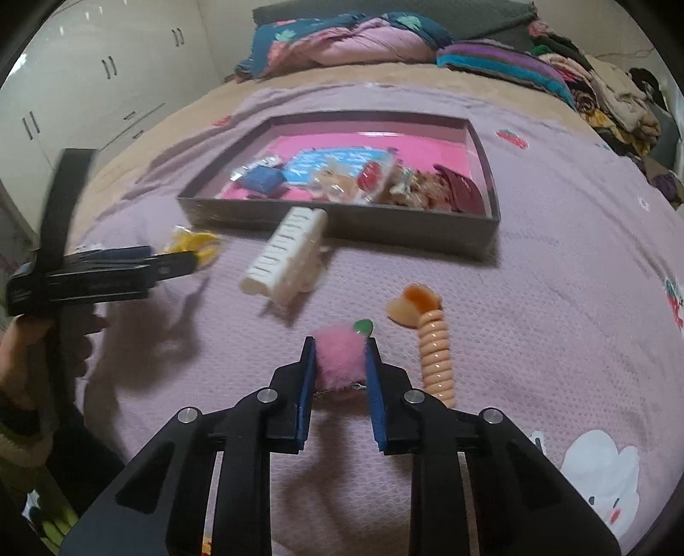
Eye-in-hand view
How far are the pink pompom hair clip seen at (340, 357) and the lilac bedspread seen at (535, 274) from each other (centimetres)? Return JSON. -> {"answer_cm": 16.1}
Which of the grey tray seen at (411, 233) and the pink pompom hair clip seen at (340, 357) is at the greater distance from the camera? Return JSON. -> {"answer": "grey tray"}
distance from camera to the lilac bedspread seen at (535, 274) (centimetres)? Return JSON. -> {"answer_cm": 16.1}
